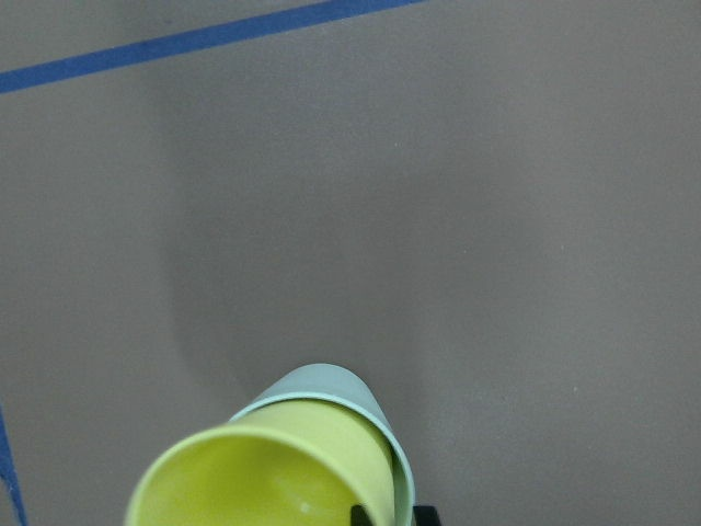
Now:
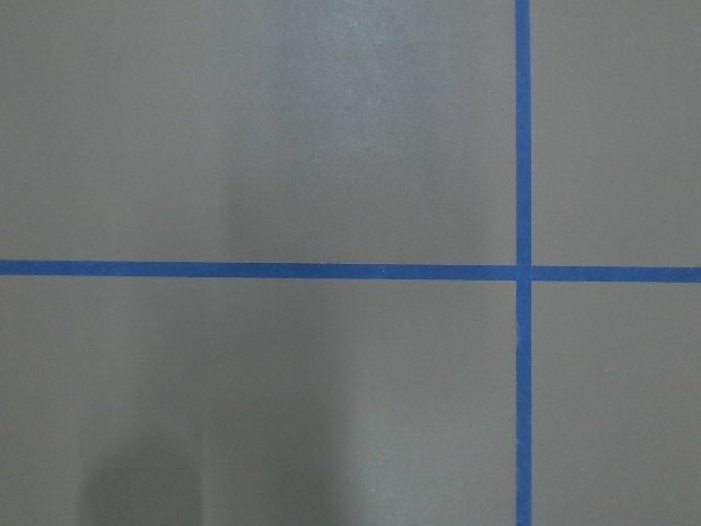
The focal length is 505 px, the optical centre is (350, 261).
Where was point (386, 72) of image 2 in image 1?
out of view
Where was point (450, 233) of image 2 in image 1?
out of view
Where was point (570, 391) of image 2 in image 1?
out of view
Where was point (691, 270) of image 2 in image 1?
out of view
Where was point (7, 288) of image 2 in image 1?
[79, 111]
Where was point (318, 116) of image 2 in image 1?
out of view
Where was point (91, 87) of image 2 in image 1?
out of view
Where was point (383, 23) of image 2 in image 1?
out of view
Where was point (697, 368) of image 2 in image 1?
out of view
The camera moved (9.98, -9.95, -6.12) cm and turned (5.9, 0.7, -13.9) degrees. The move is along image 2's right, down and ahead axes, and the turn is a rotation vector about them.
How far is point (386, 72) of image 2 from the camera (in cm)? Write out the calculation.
Same point in image 1: out of view, so can't triangulate
Estimated depth ≈ 33.9 cm
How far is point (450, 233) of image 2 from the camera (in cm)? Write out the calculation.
Same point in image 1: out of view, so can't triangulate
Estimated depth ≈ 33.2 cm
